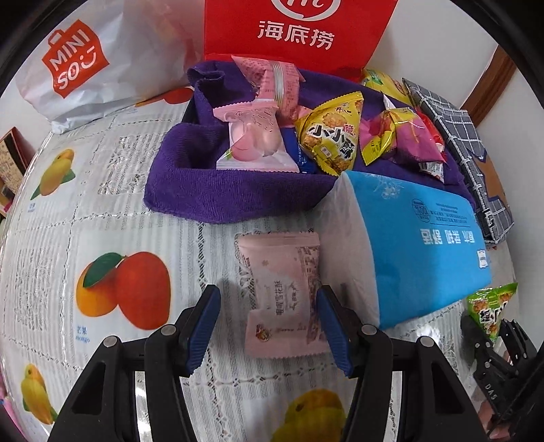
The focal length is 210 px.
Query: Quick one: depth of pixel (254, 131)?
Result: around 13.2 centimeters
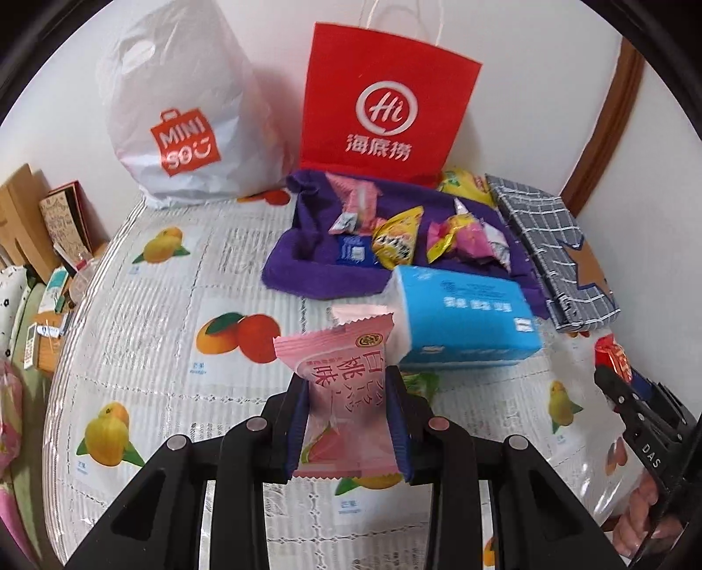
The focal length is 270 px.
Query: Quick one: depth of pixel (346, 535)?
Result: around 14.9 centimeters
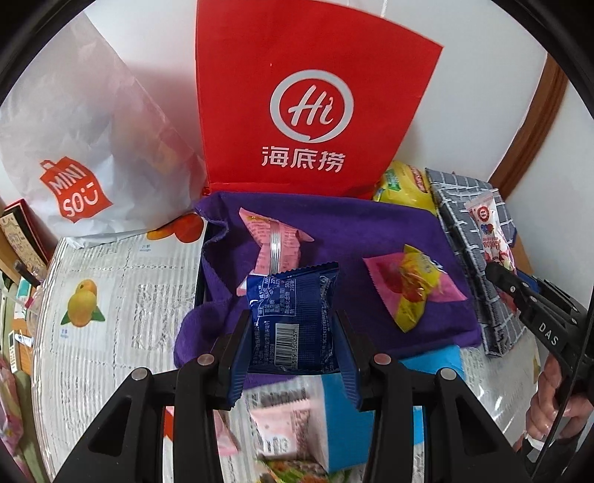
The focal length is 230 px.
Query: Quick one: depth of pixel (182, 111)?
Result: around 24.3 centimeters
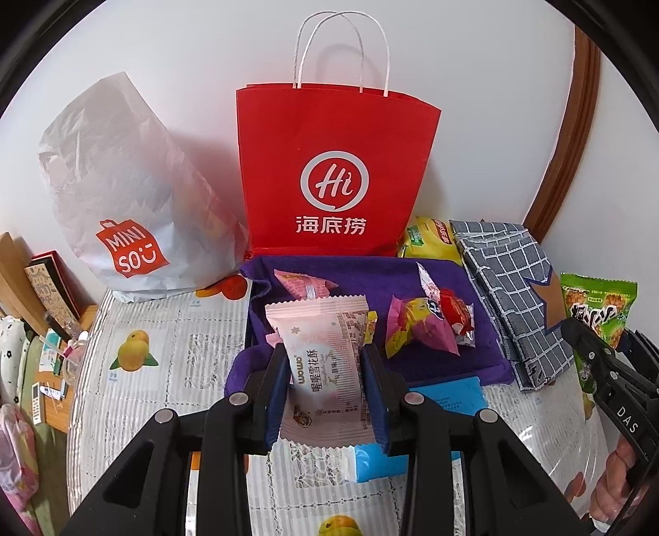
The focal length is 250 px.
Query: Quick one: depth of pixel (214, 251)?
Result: around 32.4 centimeters
